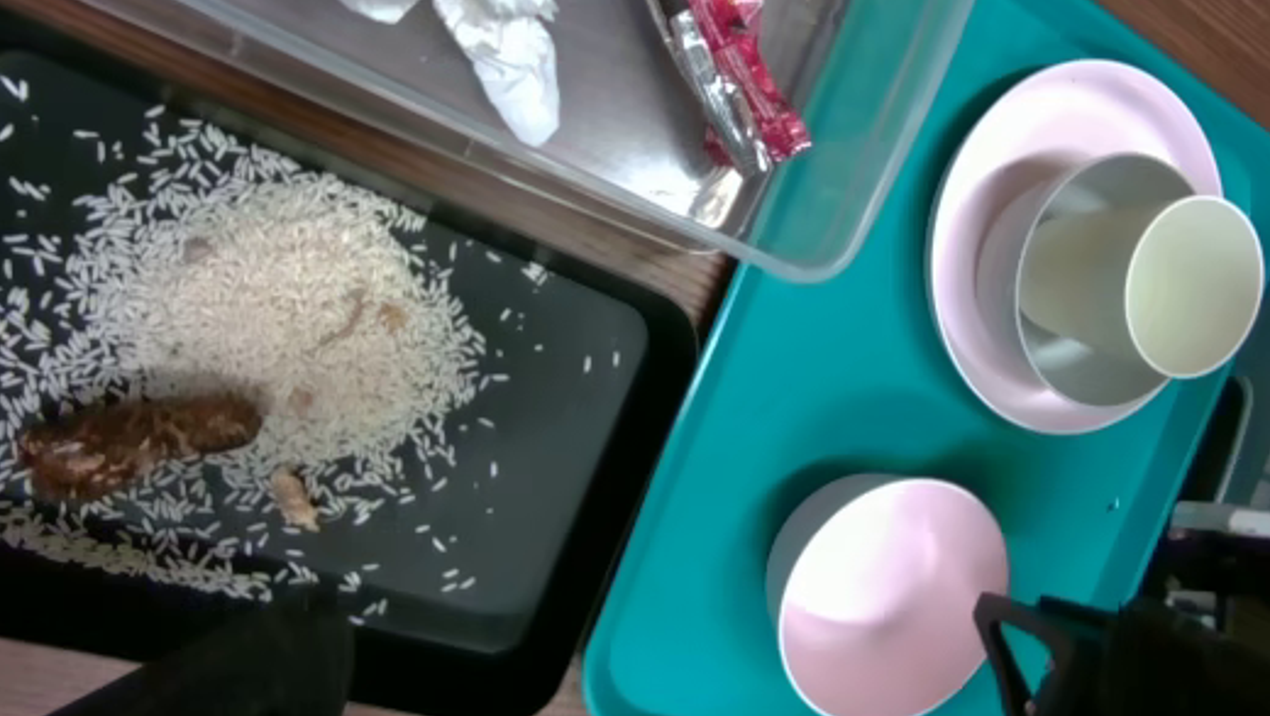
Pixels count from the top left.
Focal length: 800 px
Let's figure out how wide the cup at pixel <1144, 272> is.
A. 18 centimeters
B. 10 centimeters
B.
